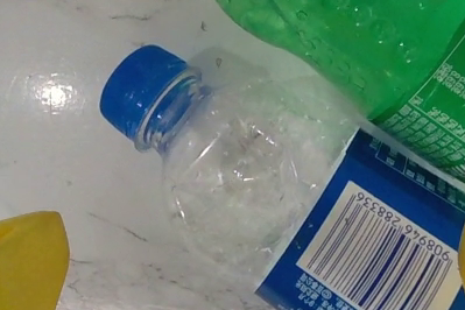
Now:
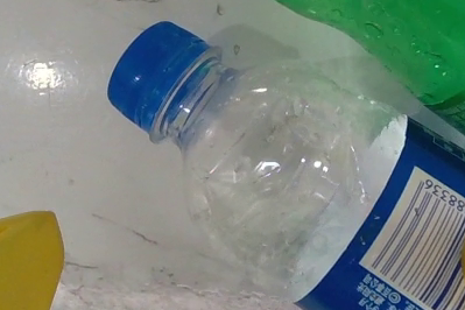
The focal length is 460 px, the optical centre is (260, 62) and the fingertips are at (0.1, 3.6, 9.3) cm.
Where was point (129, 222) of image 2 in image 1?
[121, 220]
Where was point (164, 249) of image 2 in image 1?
[153, 246]
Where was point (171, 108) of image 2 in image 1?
[153, 122]
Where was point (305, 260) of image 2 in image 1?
[256, 258]
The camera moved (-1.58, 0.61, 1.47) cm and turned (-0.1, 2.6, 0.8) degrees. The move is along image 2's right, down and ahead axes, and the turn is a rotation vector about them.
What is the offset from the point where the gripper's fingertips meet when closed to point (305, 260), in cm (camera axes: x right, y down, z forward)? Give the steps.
Match in image 1: (256, 258)
Lens distortion: small
Corrected for the turn = (256, 258) rotated by (0.1, -2.6, -0.8) degrees = (238, 257)
Disparity in x = 238 - 305 = -67 px
Pixels from centre = 238 - 260 = -22 px
Depth = (focal length × move right - pixels from centre × move ahead) / disparity = (460 × (-1.58) - (-22) × 1.47) / (-67) = (-726.8 - (-32.34)) / (-67) = -694.46 / (-67) = 10.4 cm
Right of the camera = (x - centre x) × depth / focal length = (305 - 260) × 10.4 / 460 = 1.0 cm
Down from the camera = (y - centre y) × depth / focal length = (260 - 62) × 10.4 / 460 = 4.5 cm
Offset = (right, down, depth) - fingertips = (1.0, 4.5, 10.4) - (0.1, 3.6, 9.3) = (0.9, 0.9, 1.1) cm
Between the fingers? maybe
